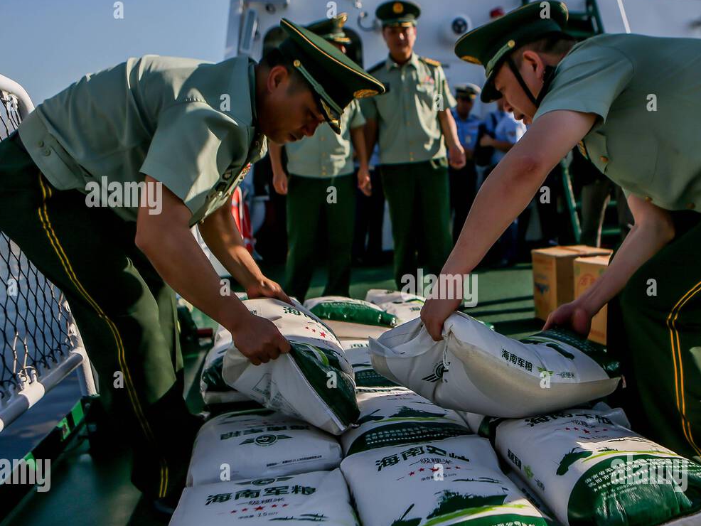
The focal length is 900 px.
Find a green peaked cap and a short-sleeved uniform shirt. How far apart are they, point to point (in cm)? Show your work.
Green peaked cap: at (327, 72), depth ≈ 191.3 cm
Short-sleeved uniform shirt: at (686, 114), depth ≈ 184.7 cm
Difference across the image ≈ 75.6 cm
Depth difference = 191.3 - 184.7 = 6.6 cm
Distance = √(difference across the image² + depth difference²) = √(75.6² + 6.6²) = 75.9 cm
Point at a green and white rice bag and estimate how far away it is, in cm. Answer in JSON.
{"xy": [617, 481], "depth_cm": 163.3}
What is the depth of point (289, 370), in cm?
199.3
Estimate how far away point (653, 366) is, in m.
1.94
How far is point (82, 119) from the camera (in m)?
1.91
